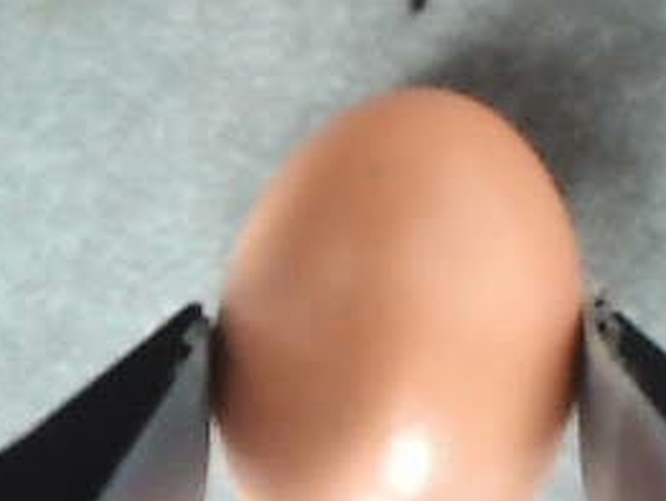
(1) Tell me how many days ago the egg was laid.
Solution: Can't tell from the photo.
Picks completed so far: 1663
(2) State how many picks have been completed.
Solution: 1663 picks.
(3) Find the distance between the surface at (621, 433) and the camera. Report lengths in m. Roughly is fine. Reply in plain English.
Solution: Close to 0.11 meters.
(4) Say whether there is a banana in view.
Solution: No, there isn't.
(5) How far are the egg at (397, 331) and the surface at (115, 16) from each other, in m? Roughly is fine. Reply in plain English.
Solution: That's roughly 0.07 meters.
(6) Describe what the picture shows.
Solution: A brown egg sits between the two jaws of a gripper, over a pale grey surface.
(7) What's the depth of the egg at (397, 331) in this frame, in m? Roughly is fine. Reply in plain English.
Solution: Maybe 0.11 meters.
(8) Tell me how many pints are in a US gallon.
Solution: There are 8 pints in a US gallon.
